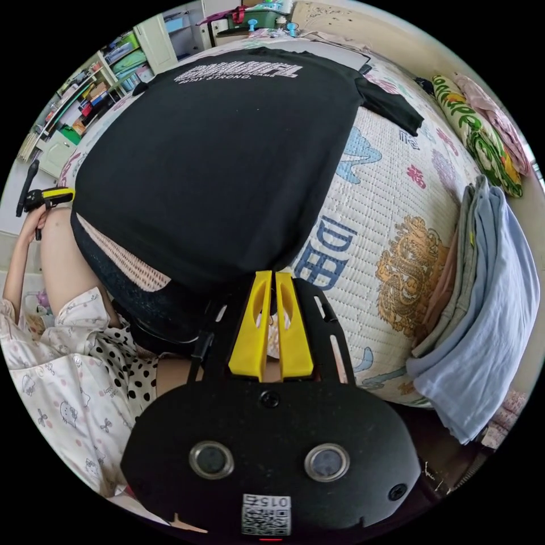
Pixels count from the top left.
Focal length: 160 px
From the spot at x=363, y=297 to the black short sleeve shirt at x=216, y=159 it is 15.1 inches.
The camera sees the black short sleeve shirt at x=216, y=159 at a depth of 9.5 inches.
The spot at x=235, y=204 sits 9.6 inches from the camera.
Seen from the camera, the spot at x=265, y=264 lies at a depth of 10.3 inches.
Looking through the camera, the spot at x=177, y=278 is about 10.5 inches away.
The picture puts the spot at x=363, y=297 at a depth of 10.9 inches.
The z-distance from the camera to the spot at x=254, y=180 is 9.5 inches.
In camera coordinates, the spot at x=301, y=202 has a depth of 9.5 inches.
